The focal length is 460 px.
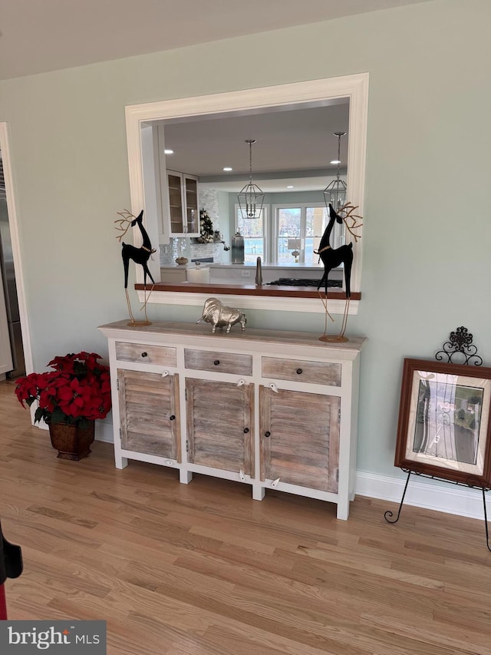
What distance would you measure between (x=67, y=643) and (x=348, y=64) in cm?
274

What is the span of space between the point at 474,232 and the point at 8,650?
2444 millimetres

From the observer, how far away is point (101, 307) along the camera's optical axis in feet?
11.0

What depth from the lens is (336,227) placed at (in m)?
9.96

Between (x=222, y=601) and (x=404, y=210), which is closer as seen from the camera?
(x=222, y=601)

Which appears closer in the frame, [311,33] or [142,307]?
[311,33]

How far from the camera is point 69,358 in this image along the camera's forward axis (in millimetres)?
3242

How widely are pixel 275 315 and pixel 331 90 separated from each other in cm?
126

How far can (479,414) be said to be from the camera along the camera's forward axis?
7.63 feet

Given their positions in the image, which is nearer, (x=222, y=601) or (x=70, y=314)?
(x=222, y=601)

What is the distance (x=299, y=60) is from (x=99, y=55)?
1.28 metres

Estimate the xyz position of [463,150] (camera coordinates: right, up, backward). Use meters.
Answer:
(1.06, 0.86, -2.26)

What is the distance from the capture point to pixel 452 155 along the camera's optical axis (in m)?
2.29

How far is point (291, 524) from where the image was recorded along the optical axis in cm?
245

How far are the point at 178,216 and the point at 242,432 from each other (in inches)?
198

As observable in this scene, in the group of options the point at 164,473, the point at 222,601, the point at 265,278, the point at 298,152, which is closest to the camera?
the point at 222,601

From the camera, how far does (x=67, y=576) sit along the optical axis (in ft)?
6.79

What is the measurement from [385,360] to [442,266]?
0.59m

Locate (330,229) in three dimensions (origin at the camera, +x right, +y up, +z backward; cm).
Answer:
(43, 50, -237)

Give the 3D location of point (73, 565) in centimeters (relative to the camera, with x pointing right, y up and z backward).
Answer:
(-80, -110, -214)

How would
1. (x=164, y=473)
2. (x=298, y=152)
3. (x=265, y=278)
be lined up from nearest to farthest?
(x=164, y=473) < (x=298, y=152) < (x=265, y=278)

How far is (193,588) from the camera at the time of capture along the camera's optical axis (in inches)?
78.7

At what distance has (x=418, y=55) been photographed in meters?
2.26
